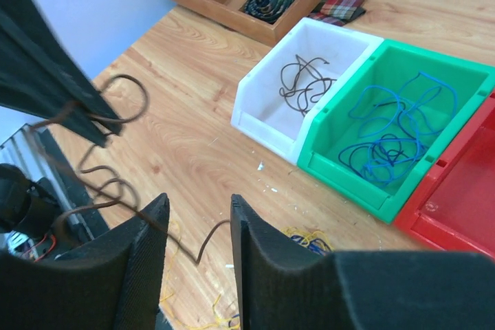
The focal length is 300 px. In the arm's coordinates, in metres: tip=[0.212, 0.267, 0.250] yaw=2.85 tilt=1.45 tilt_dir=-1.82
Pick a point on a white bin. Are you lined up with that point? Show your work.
White bin: at (256, 120)
Going straight down, the gripper lands at: (277, 286)
Gap right in the image ≈ 0.005 m (measured parallel to the ground, though from here the point appears left of the landing spot)
Gap up in the image ≈ 0.204 m
Image right, in the arm's axes = (cos(yaw), sin(yaw)) = (cos(2.85), sin(2.85)) = (-0.958, 0.287)
Image up, in the arm's axes = (-sin(yaw), cos(yaw)) = (-0.287, -0.958)
Move = gap right * image right + gap up * image up = 0.005 * (-0.958, 0.287) + 0.204 * (-0.287, -0.958) = (-0.063, -0.194) m
Goal = tip + move = (0.212, 0.267) + (-0.063, -0.194) = (0.149, 0.073) m
Distance to move = sqrt((-0.063)^2 + (-0.194)^2) = 0.204 m
Lined up (within 0.02 m)? 0.204 >= 0.02, so no
